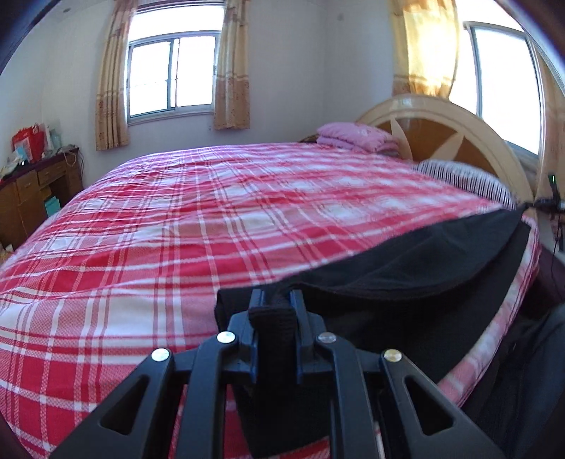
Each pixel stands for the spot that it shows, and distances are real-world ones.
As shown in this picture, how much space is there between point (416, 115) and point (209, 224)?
163.7cm

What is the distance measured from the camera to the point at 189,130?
1.880 metres

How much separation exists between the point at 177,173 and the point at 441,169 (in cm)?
118.9

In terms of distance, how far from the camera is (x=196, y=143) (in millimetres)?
1964

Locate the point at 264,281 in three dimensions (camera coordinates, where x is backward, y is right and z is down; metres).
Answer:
(-0.213, -0.012, 0.040)

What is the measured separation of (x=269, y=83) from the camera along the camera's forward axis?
1897 mm

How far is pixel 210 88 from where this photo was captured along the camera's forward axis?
1.783m

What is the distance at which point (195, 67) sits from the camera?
1.600 metres

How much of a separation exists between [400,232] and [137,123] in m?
2.380

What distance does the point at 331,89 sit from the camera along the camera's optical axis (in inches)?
78.40

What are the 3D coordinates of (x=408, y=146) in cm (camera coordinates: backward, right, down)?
(-128.6, 99.1, -71.0)

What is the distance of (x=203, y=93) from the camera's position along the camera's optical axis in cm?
179.4

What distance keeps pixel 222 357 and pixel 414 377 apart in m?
0.067

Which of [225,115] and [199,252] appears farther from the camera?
[225,115]

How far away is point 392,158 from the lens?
123.8 centimetres

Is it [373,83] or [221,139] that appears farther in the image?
[221,139]

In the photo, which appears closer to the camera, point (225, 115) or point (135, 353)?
point (135, 353)
